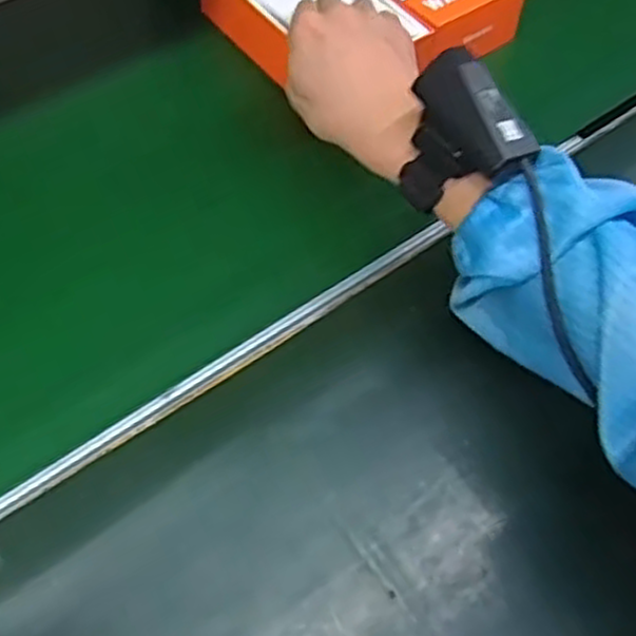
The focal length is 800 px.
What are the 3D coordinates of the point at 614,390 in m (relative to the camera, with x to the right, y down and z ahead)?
(0.133, 0.031, 0.384)

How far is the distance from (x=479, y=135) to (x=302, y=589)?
24.2 centimetres

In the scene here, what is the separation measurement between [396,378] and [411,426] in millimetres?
30

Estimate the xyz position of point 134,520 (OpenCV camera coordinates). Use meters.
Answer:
(-0.096, 0.104, 0.420)

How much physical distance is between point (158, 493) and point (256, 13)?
1.178ft

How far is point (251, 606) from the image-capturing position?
40.8cm

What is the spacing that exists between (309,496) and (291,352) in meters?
0.085

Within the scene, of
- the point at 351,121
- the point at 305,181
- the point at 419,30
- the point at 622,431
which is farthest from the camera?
the point at 305,181

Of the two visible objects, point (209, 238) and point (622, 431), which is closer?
point (622, 431)

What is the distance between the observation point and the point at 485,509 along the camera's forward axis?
0.445 meters

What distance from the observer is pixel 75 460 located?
1.454 ft

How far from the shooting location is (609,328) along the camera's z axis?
383mm

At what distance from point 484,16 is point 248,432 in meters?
0.372

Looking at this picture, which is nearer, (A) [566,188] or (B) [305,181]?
(A) [566,188]

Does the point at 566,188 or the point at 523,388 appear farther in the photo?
the point at 523,388

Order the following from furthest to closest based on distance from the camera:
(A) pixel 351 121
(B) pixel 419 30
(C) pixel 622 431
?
1. (B) pixel 419 30
2. (A) pixel 351 121
3. (C) pixel 622 431

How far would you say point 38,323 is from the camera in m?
0.663

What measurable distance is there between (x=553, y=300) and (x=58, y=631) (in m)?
0.288

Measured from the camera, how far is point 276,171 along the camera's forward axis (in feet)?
2.173

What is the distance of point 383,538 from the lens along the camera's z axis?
1.411 feet

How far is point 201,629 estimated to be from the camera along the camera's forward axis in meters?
0.401

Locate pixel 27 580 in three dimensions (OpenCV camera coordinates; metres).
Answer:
(-0.144, 0.129, 0.401)

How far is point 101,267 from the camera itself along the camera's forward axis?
2.227 feet
